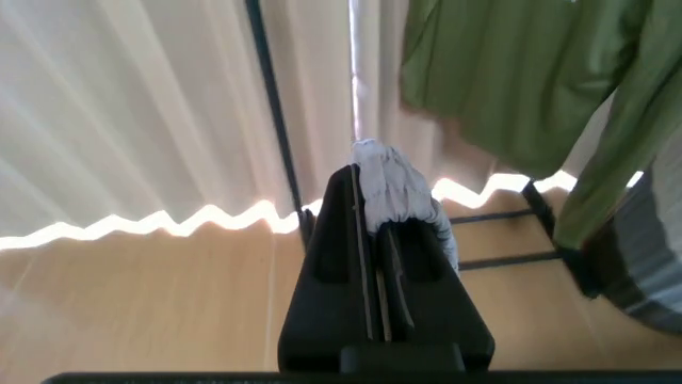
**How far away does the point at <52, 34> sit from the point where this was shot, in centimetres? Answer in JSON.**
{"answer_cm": 70.8}

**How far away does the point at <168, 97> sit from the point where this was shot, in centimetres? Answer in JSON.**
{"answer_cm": 83.5}

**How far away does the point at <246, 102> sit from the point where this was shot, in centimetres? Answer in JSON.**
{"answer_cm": 86.0}

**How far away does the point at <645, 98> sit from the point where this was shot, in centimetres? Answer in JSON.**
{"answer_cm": 47.7}

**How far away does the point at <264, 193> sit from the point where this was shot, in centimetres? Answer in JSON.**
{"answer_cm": 112.9}

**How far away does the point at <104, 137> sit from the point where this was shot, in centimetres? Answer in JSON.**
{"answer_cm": 90.0}

